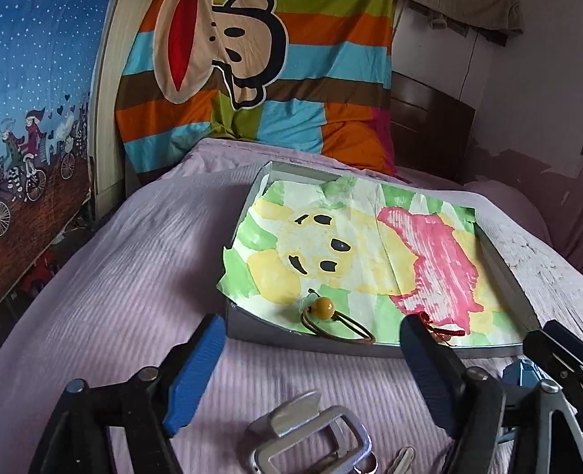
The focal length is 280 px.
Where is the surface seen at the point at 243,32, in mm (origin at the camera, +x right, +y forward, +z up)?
(-249, 1058, 979)

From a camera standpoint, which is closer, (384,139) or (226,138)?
(226,138)

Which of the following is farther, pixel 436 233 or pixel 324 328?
pixel 436 233

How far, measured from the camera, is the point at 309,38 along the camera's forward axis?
1.128m

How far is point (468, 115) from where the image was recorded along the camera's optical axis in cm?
137.3

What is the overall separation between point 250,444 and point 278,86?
1310 millimetres

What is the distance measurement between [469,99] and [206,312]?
1.882 metres

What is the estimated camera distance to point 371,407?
0.158 m

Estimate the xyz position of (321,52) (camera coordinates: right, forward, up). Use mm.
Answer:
(130, 1143, 911)

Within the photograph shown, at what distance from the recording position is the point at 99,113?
85.5 cm

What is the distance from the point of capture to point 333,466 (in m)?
0.102

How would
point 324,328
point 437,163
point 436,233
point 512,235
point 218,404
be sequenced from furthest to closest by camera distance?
point 437,163, point 512,235, point 436,233, point 324,328, point 218,404

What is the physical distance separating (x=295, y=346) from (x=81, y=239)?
4.091ft

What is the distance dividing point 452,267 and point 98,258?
422mm

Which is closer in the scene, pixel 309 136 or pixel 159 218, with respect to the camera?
pixel 159 218

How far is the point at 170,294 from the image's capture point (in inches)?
7.42

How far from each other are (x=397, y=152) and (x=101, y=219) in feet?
5.334

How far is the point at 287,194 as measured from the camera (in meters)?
0.353

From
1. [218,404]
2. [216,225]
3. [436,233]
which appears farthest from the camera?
[436,233]

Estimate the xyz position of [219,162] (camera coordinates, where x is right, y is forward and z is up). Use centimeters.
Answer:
(-23.1, 84.3, 23.7)

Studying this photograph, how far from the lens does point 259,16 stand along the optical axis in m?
1.054

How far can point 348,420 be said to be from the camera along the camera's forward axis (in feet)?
0.411

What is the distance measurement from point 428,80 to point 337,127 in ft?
2.524
